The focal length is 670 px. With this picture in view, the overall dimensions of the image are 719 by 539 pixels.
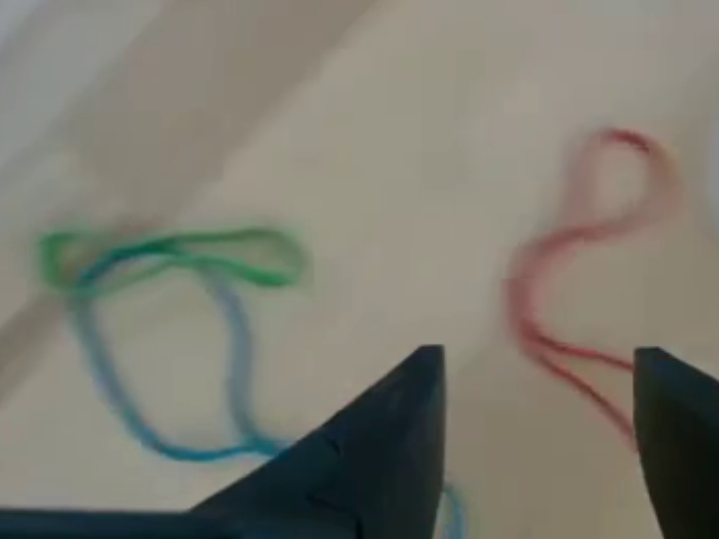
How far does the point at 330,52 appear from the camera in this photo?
0.218 meters

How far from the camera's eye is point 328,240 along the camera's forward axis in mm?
210

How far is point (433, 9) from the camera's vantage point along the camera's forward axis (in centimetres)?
21.7

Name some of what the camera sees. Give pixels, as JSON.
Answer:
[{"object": "green-blue band", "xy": [166, 296]}, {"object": "loose red band", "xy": [525, 292]}]

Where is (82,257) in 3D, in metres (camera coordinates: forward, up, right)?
(0.216, 0.004, -0.083)

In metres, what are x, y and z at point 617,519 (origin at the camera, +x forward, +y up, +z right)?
(0.193, -0.076, 0.078)

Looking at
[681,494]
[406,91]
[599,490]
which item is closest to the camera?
[681,494]

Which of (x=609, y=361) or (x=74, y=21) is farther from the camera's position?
(x=74, y=21)

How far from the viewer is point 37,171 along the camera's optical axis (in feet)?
0.723

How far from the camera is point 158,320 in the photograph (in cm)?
21.1

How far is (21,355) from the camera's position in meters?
0.213

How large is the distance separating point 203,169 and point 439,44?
86 mm

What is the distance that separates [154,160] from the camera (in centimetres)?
21.8

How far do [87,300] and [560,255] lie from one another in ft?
0.478

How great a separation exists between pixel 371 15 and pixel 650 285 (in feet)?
0.415

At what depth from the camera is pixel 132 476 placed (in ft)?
0.676

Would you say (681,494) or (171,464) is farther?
(171,464)

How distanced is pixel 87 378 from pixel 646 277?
0.174 meters
